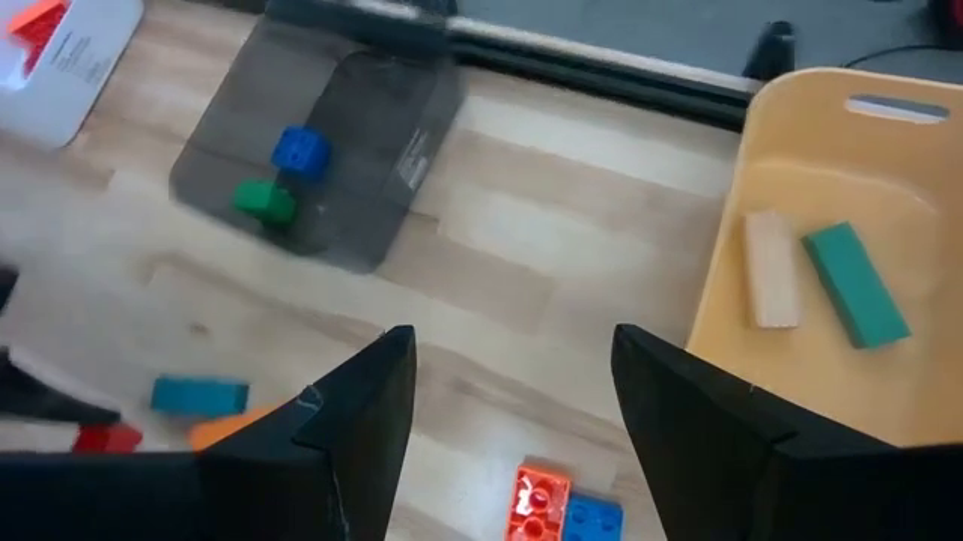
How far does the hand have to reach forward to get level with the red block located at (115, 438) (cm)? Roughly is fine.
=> 15 cm.
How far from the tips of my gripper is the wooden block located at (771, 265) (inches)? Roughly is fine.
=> 10 in.
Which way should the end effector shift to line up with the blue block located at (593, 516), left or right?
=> Right.
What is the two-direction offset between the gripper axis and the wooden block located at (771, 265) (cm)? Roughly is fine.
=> Right: 17 cm and down: 5 cm.
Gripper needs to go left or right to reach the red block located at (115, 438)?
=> Left.
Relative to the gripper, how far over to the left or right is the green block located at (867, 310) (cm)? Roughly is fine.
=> Right: 21 cm.
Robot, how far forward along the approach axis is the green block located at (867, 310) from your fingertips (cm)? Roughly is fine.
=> 16 cm.
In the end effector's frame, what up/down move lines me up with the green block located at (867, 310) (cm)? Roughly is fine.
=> Down: 6 cm.
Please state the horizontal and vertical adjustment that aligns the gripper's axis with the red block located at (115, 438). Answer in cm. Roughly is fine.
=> Left: 24 cm and down: 15 cm.
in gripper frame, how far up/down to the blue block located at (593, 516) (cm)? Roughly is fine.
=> Down: 18 cm.
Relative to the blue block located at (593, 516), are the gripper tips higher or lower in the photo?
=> Higher.
